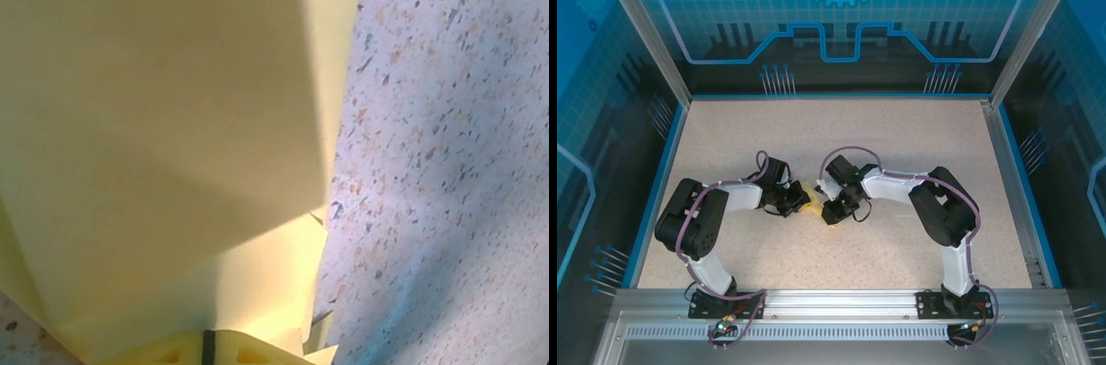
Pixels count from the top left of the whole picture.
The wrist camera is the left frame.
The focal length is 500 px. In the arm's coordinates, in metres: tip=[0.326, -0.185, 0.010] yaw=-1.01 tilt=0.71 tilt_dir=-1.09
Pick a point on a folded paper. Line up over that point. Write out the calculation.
Folded paper: at (124, 96)
Where the gripper would land: (199, 347)
Gap right in the image ≈ -0.013 m
Gap up in the image ≈ 0.055 m
Image right, in the arm's axes = (cos(yaw), sin(yaw)) = (cos(-1.01), sin(-1.01)) = (0.532, -0.847)
Image up, in the arm's axes = (-sin(yaw), cos(yaw)) = (0.847, 0.532)
Move = gap right × image right + gap up × image up = -0.013 × (0.532, -0.847) + 0.055 × (0.847, 0.532) = (0.040, 0.040) m
New position = tip + move = (0.326, -0.185) + (0.040, 0.040) = (0.366, -0.145) m
Length of the move = √(0.040² + 0.040²) = 0.057 m
Lined up before moving (within 0.02 m)? 0.057 ≥ 0.02, so no
